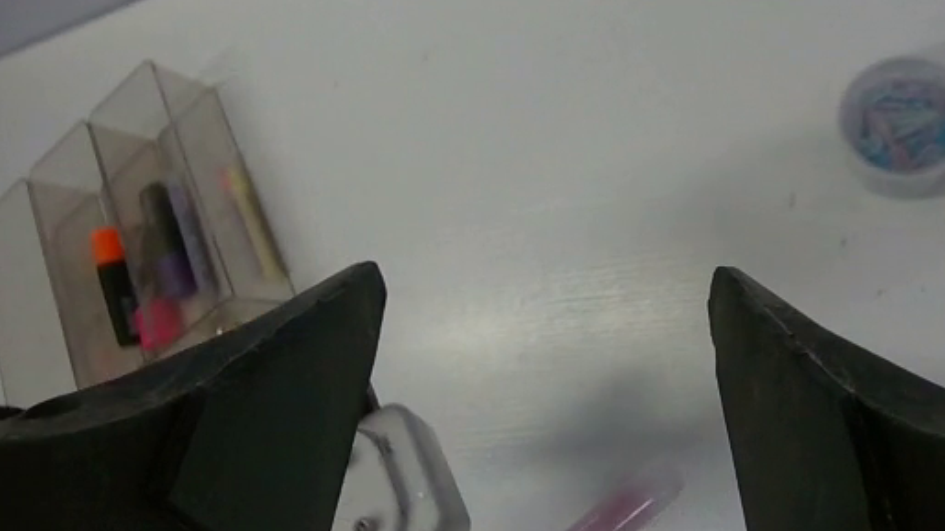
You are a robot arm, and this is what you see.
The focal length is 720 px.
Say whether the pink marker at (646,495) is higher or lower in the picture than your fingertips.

Lower

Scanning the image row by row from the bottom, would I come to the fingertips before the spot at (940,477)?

No

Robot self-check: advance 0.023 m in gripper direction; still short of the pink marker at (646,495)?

Yes

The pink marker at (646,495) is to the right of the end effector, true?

Yes

